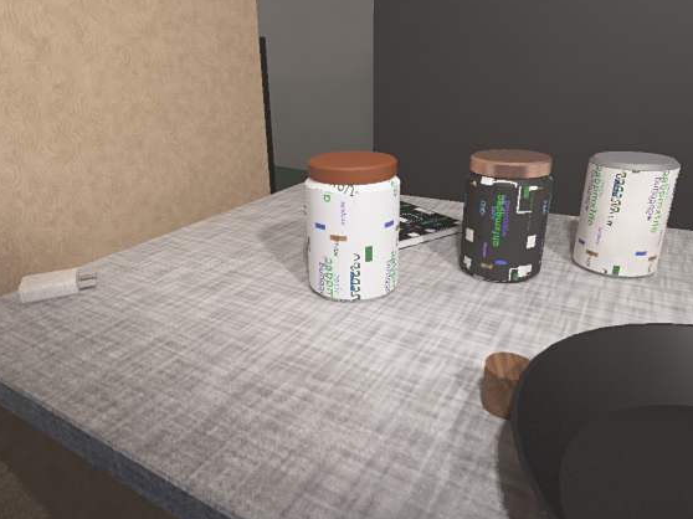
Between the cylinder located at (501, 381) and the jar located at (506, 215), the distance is 19.5 cm.
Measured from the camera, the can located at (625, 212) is 45.3 cm away.
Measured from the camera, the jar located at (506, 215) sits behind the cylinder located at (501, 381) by 15.1 cm.
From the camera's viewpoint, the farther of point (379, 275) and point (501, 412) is point (379, 275).
